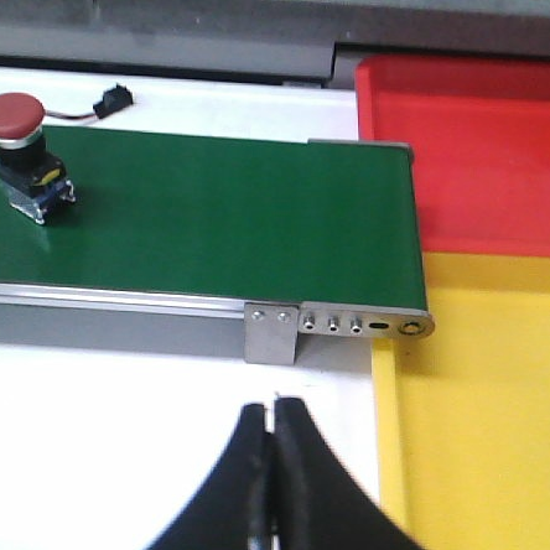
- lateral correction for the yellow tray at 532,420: Right
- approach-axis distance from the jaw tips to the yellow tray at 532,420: 0.237 metres
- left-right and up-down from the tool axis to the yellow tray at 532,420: 0.163 metres right; 0.148 metres down
